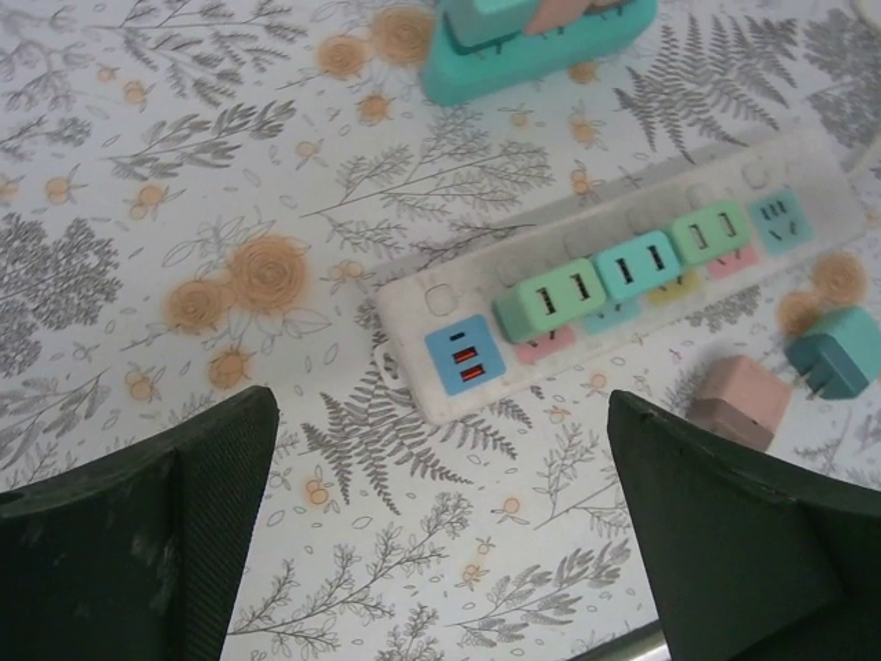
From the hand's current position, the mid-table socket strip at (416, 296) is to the left.
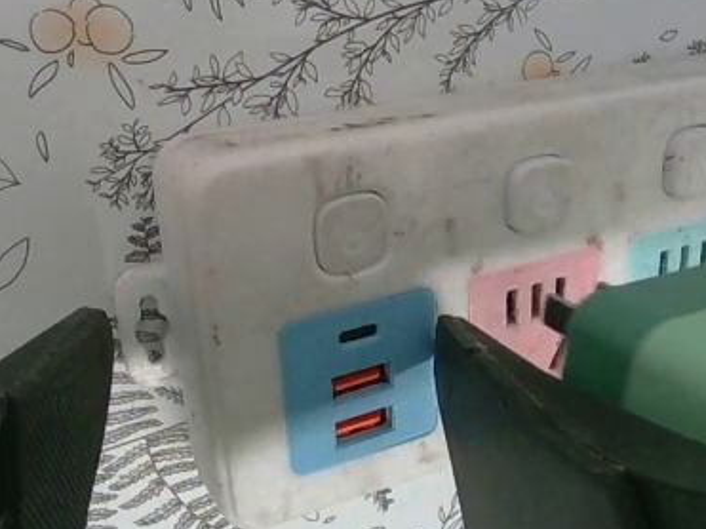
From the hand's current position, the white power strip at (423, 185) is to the right.
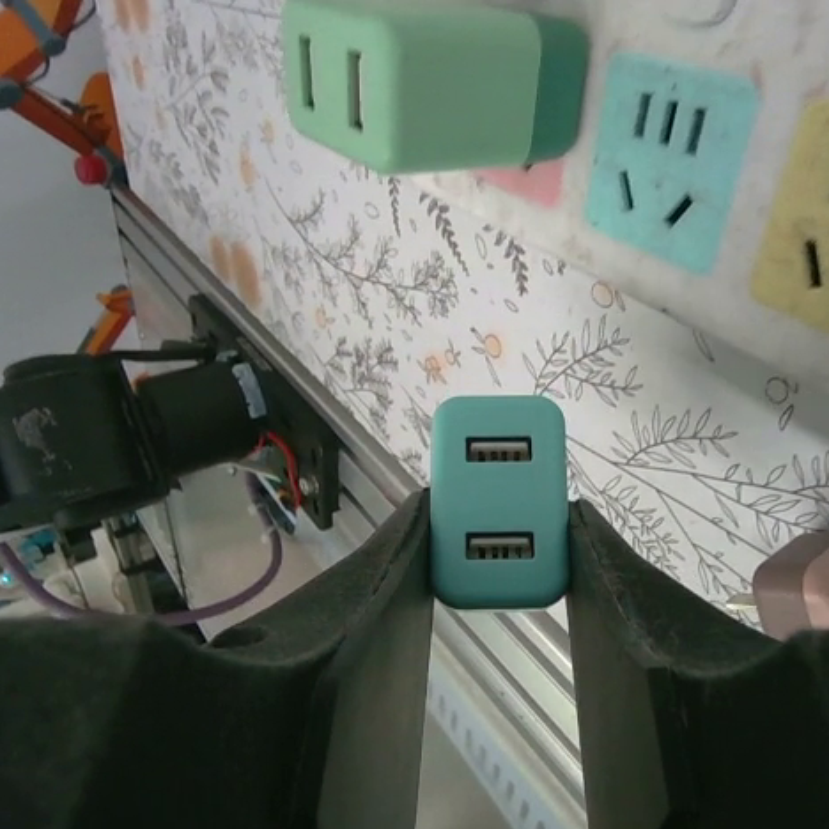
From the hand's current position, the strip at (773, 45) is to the right.
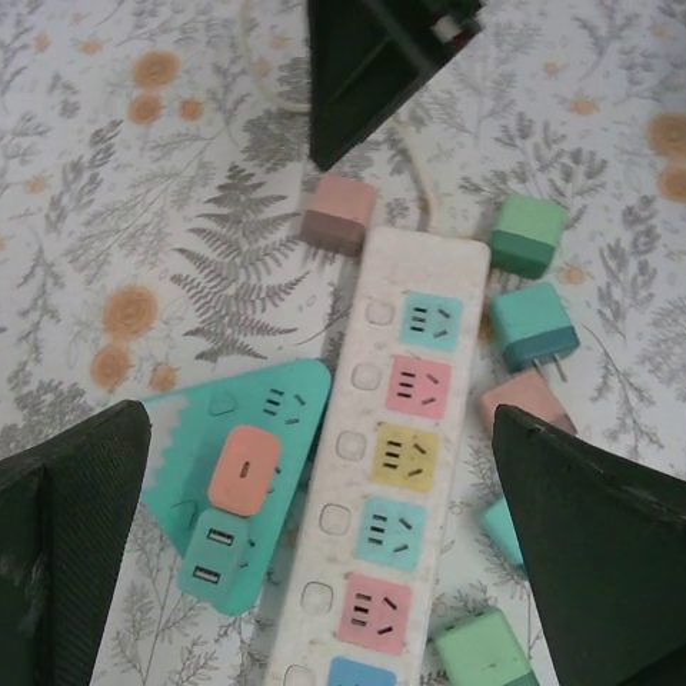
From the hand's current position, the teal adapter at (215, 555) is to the left.
